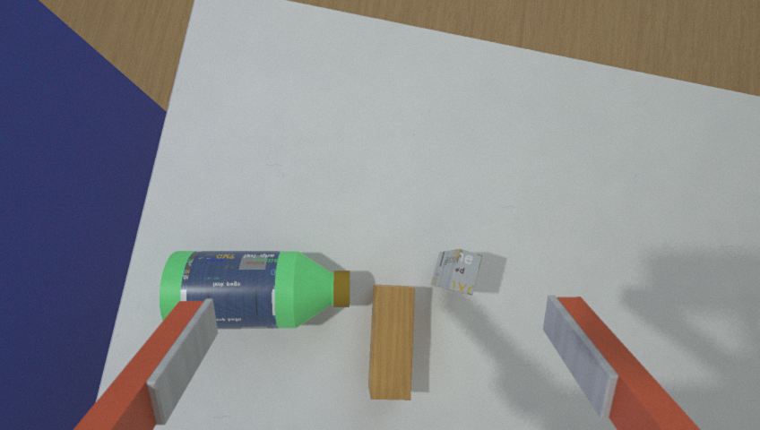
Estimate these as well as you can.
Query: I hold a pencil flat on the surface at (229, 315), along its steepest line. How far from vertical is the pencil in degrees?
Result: ~53°
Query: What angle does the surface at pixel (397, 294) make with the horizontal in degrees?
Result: ~0°
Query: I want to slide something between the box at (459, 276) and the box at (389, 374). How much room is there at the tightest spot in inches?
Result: ~0.8 inches
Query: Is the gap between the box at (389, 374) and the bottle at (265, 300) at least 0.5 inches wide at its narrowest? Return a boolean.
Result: true
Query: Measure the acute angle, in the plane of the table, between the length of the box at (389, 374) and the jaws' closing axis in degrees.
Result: ~87°
